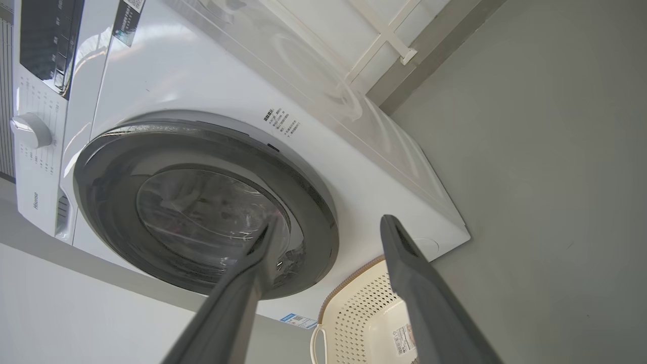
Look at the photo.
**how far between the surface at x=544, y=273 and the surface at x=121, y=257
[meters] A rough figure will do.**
Taking depth into account, the surface at x=544, y=273 and the surface at x=121, y=257 are 0.84 m apart.

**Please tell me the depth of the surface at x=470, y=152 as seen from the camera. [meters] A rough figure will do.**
The surface at x=470, y=152 appears at a camera distance of 0.69 m.

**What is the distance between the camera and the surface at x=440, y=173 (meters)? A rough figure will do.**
The camera is separated from the surface at x=440, y=173 by 0.74 m.

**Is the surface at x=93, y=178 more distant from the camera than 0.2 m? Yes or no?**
Yes.

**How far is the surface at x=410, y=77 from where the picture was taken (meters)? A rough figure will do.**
The depth at the surface at x=410, y=77 is 1.08 m.

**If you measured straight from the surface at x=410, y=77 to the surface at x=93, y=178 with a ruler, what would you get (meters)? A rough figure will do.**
Measured in 3D, the distance from the surface at x=410, y=77 to the surface at x=93, y=178 is 1.14 m.

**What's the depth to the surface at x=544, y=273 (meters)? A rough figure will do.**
In camera coordinates, the surface at x=544, y=273 has a depth of 0.43 m.

